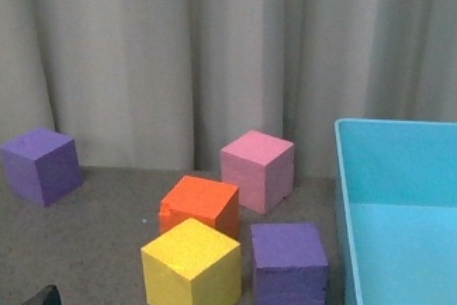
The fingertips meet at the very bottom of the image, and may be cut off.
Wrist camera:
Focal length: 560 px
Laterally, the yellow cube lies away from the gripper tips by 1.7 inches left.
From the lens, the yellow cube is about 17.5 inches away.
